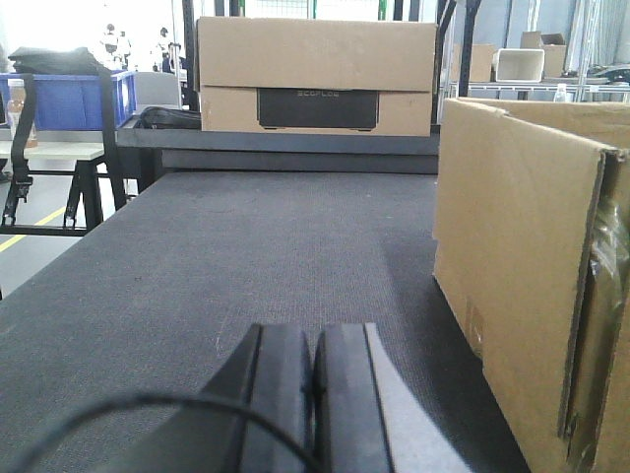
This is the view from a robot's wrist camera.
Prompt: From where the camera is, is the black label located at 318,110 the more distant one compared to the carton located at 522,286?
Response: Yep

Prompt: Need to know the nearer one: point 290,353 or point 407,127.
Response: Point 290,353

Prompt: How much further from the lens than point 283,312 is point 421,149?
Response: 20.2 in

Prompt: How far away from the viewer does point 178,457 sit?
Response: 2.5 in

Prompt: Can you tell if point 358,309 is more than 8.5 in away from the camera?
Response: Yep

Prompt: For the log: distance between the black label located at 318,110 and the carton located at 522,286?
Response: 28.7 in

Prompt: What's the z-distance of point 87,323 from the camera?
Response: 17.2 in

